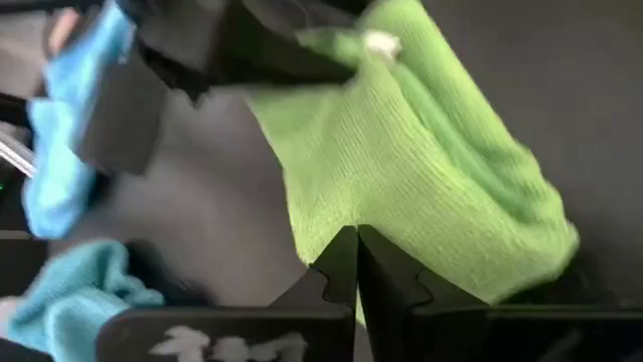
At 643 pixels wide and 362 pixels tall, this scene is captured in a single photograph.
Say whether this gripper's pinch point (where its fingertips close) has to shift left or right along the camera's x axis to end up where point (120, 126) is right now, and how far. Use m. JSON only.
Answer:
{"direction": "left", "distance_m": 0.071}

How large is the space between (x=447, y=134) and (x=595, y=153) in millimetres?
49

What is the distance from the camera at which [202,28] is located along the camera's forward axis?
0.111 meters

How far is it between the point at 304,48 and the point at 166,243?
19.2cm

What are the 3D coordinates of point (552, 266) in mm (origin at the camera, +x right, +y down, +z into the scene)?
(74, 27, 104)

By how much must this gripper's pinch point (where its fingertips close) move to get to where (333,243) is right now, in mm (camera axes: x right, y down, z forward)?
(-8, -3, -22)

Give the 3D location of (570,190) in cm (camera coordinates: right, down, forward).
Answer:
(8.8, 0.2, 11.3)

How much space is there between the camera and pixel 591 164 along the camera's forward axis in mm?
111

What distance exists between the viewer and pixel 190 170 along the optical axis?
251 mm

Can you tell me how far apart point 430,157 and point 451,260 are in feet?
0.117

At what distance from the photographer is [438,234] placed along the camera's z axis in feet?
0.354

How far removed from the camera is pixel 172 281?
24.1cm

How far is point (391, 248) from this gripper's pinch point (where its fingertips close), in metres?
0.027

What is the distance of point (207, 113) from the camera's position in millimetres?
251

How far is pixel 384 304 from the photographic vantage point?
0.070 metres

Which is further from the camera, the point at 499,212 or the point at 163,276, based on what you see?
the point at 163,276

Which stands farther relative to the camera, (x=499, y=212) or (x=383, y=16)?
(x=383, y=16)

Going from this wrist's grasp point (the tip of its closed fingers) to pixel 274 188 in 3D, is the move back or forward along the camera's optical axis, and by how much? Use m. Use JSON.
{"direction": "forward", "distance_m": 0.087}

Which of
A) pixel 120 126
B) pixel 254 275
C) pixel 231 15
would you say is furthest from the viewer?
pixel 254 275

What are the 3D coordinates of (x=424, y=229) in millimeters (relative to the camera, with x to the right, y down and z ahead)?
(35, 16, 110)

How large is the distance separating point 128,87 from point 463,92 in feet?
0.403

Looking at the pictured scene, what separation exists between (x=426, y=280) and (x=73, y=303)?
9.20 inches

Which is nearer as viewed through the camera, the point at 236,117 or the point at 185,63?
the point at 185,63

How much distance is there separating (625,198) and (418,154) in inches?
2.65

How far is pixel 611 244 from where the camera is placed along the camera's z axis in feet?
0.344

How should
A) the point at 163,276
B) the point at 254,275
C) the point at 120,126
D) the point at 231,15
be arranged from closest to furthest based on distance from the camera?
the point at 120,126 < the point at 231,15 < the point at 254,275 < the point at 163,276

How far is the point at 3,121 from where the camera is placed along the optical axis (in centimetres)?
43.3
